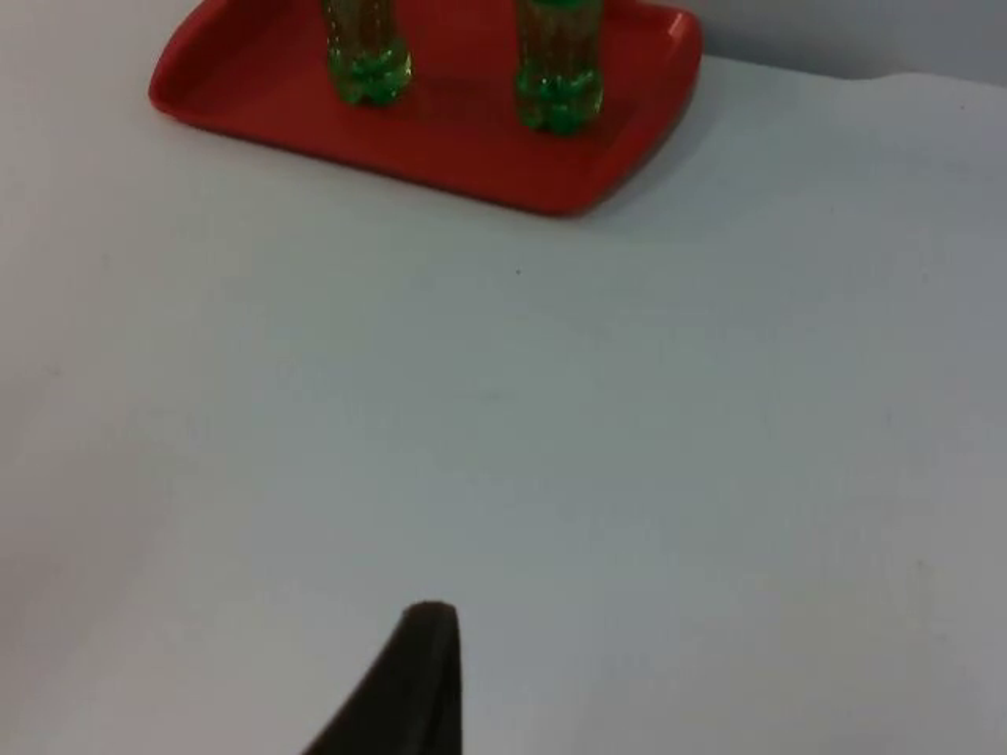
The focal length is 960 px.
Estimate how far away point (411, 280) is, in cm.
58.2
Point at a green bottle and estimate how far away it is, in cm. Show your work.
Position in the image: (557, 85)
Edges: (520, 67), (598, 67)
Size in the image = 598 - 520 = 78 px
Actual size ≈ 5.3 cm
Depth = focal length · actual size / size in the image = 960 · 5.3 / 78 = 65.2 cm
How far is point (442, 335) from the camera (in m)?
0.549
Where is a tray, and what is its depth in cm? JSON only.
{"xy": [239, 71], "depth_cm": 73.7}
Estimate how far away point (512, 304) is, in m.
0.563
